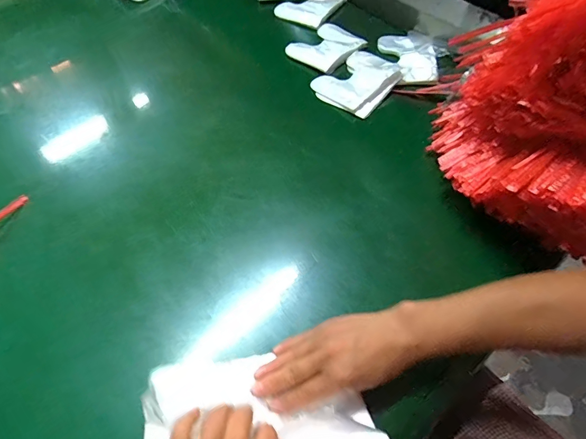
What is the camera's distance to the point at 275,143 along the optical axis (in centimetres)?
57.2

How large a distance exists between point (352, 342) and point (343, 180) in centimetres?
25.6

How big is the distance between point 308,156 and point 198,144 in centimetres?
16.7

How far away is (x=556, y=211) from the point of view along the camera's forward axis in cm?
35.8

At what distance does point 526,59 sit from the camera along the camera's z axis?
35.2 cm

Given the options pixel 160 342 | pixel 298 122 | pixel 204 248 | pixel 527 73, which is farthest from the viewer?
pixel 298 122

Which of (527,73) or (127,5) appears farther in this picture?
(127,5)

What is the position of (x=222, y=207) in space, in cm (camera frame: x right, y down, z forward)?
(-9.3, -1.6, 51.3)

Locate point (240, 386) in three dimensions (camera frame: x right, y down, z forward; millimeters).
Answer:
(-51, 162, 375)

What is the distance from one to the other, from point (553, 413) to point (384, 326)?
3.034ft

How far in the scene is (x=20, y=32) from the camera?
719mm

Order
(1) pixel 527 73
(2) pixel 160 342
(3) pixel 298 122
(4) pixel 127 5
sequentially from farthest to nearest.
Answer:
1. (4) pixel 127 5
2. (3) pixel 298 122
3. (2) pixel 160 342
4. (1) pixel 527 73

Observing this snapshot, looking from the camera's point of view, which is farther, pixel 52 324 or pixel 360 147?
pixel 360 147

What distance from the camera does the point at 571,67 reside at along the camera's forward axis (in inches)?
12.53

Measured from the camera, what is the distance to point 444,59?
0.630 metres

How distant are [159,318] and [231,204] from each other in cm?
16.6

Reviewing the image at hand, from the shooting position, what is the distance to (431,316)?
0.348m

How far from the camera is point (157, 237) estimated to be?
484 mm

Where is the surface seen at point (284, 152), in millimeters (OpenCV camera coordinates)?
(-12, -98, 563)

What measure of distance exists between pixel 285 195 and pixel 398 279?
0.599 ft

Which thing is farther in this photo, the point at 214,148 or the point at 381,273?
the point at 214,148

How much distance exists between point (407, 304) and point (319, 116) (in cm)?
34.7

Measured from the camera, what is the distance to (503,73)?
382 mm
